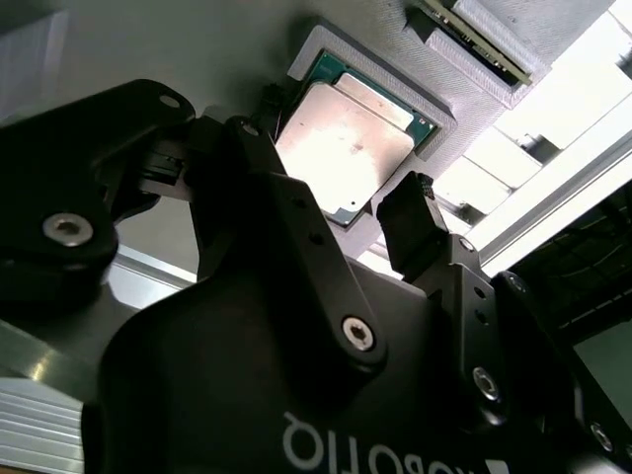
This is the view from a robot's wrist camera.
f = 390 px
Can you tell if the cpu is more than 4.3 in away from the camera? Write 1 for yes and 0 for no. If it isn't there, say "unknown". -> 1
